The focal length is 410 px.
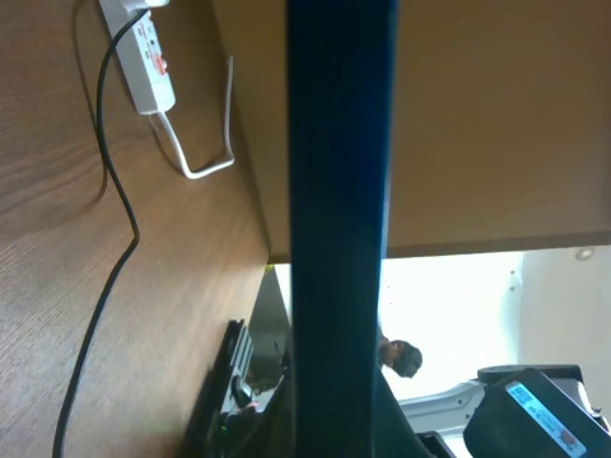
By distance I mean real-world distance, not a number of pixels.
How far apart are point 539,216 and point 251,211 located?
0.605m

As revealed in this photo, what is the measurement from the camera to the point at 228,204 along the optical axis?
0.722 m

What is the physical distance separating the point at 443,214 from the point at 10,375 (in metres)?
0.777

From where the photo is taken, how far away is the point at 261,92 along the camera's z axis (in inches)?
32.59

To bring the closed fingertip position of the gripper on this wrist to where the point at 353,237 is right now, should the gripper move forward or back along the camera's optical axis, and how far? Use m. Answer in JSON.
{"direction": "back", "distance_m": 0.037}

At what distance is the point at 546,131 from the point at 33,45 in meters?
0.801

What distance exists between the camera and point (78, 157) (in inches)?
14.21

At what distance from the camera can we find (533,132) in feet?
2.514

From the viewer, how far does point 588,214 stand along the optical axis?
0.815 meters

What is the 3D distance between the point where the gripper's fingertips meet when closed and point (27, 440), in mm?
280

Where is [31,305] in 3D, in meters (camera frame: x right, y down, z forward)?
(-0.185, 0.052, 0.296)

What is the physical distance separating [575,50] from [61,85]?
793mm

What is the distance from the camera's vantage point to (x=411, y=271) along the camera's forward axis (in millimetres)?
2841

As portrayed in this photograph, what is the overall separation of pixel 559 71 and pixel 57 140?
0.790 metres

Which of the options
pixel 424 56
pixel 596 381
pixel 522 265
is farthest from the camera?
pixel 596 381

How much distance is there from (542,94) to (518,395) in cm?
76.1

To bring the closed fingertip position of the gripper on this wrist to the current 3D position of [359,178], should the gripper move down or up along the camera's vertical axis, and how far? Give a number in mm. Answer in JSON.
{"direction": "up", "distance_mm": 41}

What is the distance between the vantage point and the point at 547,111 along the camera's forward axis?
74.6cm

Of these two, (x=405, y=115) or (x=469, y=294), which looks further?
(x=469, y=294)

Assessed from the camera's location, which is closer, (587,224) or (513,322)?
(587,224)

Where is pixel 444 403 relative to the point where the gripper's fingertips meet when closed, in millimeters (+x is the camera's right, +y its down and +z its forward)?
(172, 191, 421)

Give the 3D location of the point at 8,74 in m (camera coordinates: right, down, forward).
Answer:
(-0.204, -0.107, 0.303)

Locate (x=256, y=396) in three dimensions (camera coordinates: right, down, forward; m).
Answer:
(-0.070, 0.246, 0.615)

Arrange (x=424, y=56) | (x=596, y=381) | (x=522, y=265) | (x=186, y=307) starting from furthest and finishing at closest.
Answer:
(x=596, y=381)
(x=522, y=265)
(x=424, y=56)
(x=186, y=307)

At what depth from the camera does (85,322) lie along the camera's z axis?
346 mm

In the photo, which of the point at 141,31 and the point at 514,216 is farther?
the point at 514,216

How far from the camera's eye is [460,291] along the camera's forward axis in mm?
2845
